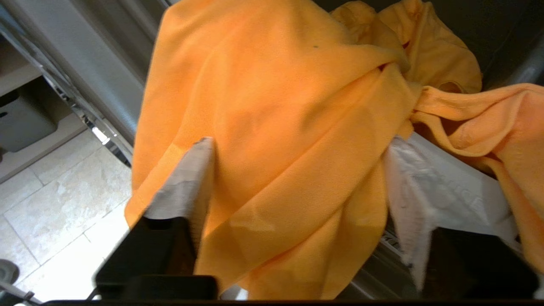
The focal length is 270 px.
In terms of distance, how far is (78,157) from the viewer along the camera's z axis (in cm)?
146.6

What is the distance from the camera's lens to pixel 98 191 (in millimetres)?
1407

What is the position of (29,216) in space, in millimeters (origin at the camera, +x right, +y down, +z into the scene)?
(-1184, 313, 1330)

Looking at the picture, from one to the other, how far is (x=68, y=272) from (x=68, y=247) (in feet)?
0.363

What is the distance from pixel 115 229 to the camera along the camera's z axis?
4.412 ft

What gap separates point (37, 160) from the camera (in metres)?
1.432

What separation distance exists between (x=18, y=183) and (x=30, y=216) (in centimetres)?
19.6

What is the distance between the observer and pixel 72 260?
127.5cm

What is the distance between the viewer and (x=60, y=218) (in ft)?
4.400

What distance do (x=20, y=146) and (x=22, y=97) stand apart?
1.103ft

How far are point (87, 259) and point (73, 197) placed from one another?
1.067 feet

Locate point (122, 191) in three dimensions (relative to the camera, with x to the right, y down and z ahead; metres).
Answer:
(-0.777, 0.197, 1.417)

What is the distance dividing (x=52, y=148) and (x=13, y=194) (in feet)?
0.907

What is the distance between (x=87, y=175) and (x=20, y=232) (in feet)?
1.222

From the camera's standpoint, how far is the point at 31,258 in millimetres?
1263

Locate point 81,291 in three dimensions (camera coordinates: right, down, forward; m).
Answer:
(-0.856, 0.619, 1.220)

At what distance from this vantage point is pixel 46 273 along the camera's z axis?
1.244 metres

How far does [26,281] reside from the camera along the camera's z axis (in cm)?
122.6
